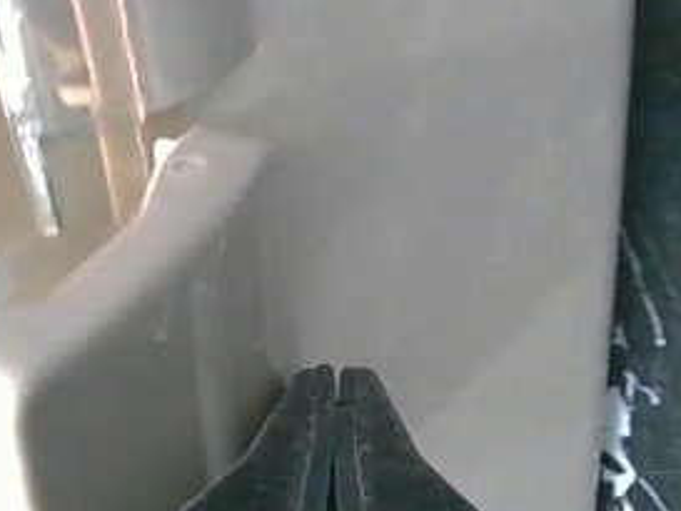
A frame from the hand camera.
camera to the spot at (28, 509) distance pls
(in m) 0.109 m
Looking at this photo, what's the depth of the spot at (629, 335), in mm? 244 mm
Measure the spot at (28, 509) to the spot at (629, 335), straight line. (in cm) 16.6 cm
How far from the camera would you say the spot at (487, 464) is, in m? 0.226 m
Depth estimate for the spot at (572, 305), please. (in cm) 22.5 cm
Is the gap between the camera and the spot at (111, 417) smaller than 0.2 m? Yes
